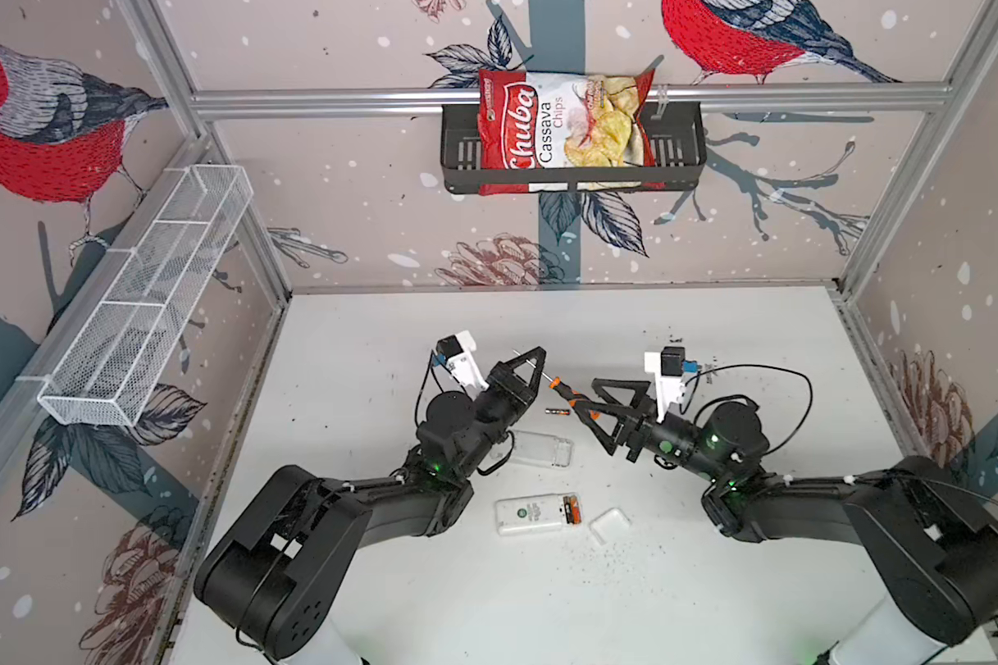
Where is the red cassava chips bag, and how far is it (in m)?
(526, 120), 0.883 m
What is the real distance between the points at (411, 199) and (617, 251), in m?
0.424
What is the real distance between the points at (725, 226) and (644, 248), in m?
0.163
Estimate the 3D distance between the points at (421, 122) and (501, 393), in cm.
52.2
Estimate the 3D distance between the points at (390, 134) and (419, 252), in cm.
26.2
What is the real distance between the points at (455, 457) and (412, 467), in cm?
6.8
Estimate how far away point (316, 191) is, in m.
1.108
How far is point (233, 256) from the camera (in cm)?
113.8
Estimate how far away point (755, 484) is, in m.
0.712
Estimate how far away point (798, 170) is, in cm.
108.6
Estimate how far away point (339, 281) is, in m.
1.269
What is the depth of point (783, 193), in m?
1.121
